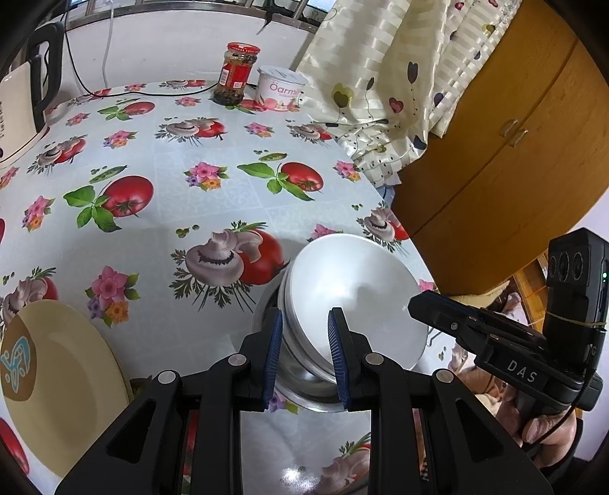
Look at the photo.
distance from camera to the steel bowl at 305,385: 14 centimeters
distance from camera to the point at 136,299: 16 centimeters
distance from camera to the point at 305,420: 17 centimeters
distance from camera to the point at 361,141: 58 centimeters
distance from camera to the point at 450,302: 15 centimeters
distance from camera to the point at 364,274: 19 centimeters
